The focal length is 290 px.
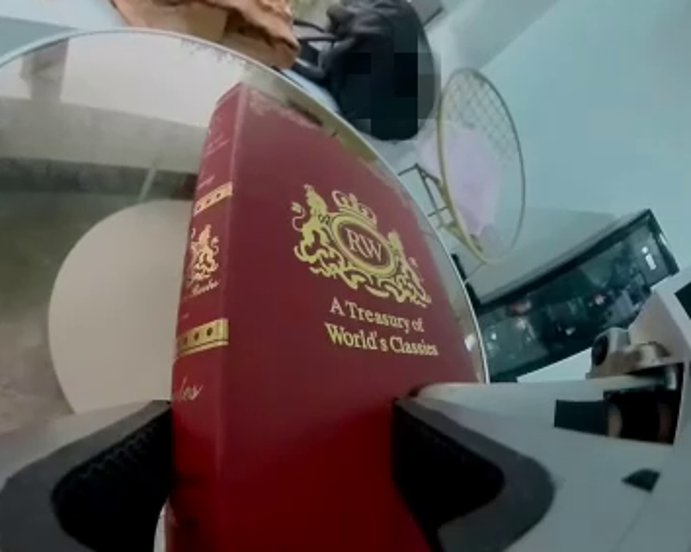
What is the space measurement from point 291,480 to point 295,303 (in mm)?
64

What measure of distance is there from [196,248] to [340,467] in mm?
102

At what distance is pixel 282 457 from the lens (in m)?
0.088

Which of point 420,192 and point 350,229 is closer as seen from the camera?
point 350,229

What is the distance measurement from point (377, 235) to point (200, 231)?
4.09 inches

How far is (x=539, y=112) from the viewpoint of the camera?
97.8cm

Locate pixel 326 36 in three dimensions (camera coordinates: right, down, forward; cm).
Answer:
(-1.8, -53.2, 54.3)

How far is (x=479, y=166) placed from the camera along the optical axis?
0.725 meters

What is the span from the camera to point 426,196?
764 millimetres

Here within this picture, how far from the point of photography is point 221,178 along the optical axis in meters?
0.119

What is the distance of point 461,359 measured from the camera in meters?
0.183

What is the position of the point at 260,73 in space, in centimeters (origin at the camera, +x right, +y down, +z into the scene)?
(-11.3, -29.8, 36.3)

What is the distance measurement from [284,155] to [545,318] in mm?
1742

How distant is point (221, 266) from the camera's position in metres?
0.101

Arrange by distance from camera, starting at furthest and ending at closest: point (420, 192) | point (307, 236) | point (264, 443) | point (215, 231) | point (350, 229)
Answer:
point (420, 192)
point (350, 229)
point (307, 236)
point (215, 231)
point (264, 443)

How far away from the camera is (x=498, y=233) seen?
3.303ft

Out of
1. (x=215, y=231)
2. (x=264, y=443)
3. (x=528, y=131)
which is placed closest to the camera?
(x=264, y=443)

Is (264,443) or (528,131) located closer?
(264,443)

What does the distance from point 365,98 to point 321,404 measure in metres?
0.714

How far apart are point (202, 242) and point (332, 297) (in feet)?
0.197

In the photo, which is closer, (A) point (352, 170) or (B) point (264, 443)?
(B) point (264, 443)

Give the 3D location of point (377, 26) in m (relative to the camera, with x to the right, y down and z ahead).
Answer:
(0.089, -0.503, 0.496)

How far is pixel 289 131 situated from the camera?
0.523ft
